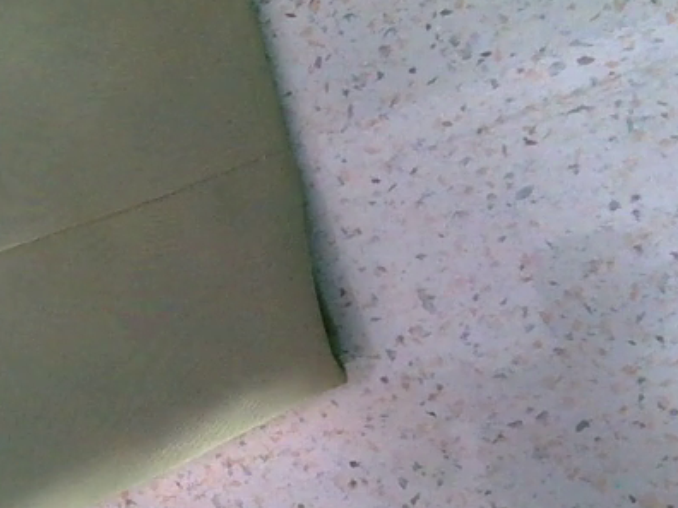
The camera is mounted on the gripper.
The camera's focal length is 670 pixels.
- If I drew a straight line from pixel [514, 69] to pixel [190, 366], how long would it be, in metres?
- 0.123 metres
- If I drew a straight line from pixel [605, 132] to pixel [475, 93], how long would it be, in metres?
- 0.033 metres
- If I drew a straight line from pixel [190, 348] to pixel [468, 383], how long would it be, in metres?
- 0.083 metres
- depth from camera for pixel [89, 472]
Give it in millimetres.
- 211 millimetres
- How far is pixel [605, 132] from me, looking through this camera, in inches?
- 6.5 inches
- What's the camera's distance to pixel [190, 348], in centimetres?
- 20.1 centimetres
